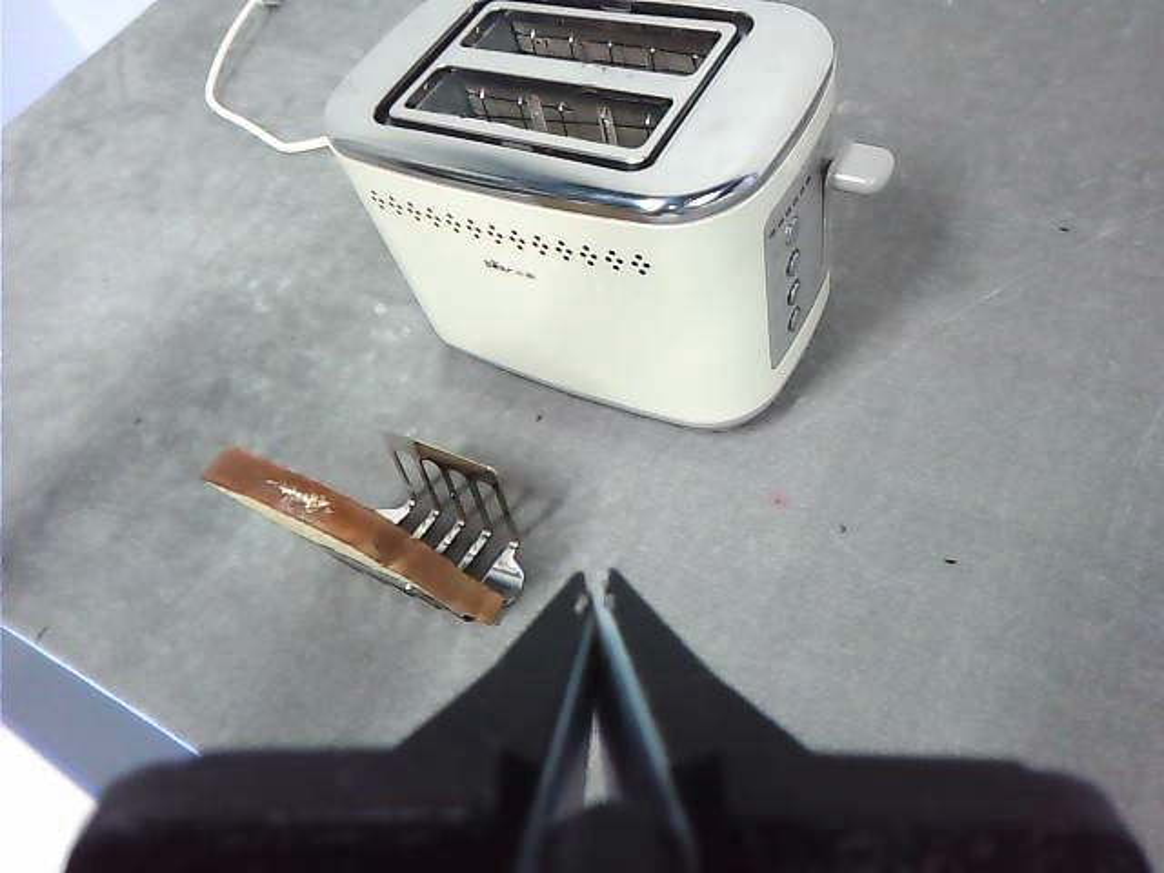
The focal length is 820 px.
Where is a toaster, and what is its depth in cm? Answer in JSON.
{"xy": [592, 182], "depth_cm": 34.8}
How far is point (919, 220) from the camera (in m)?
0.540
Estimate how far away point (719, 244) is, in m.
0.350
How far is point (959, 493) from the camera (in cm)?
42.9
